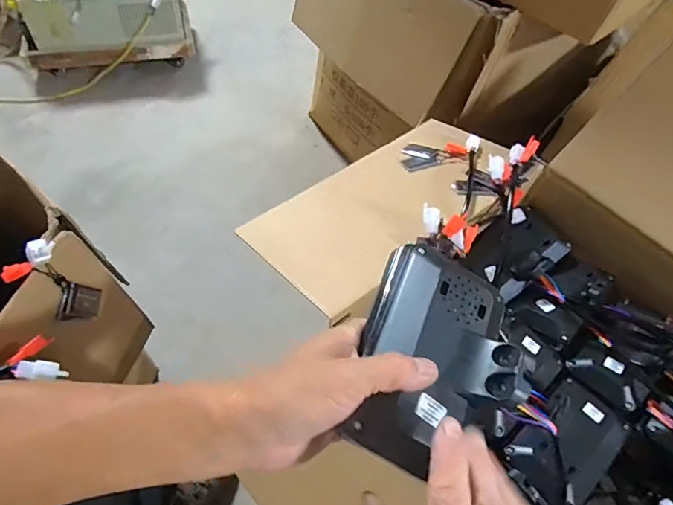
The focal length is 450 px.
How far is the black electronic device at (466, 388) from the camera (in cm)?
31.0
